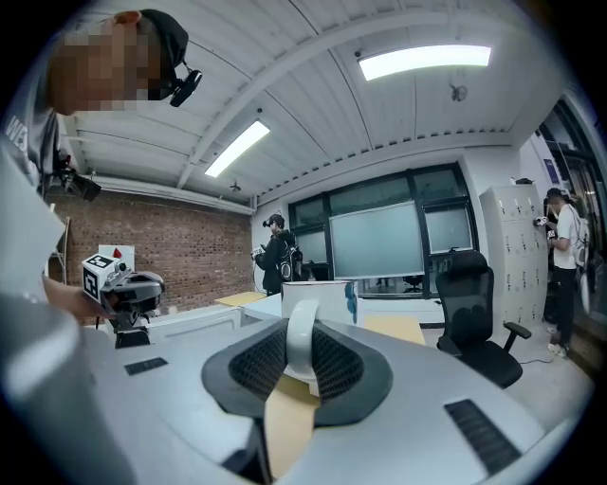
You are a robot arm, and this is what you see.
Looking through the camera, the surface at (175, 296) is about 2.2m away.
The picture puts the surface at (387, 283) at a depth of 2.4m.
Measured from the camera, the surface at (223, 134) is 1.5m away.
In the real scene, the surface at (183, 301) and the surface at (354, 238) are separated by 3.6m, point to point.
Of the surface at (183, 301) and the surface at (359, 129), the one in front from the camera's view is the surface at (359, 129).
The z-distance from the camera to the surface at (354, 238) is 2.7m.
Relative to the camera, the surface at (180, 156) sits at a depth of 1.7m.
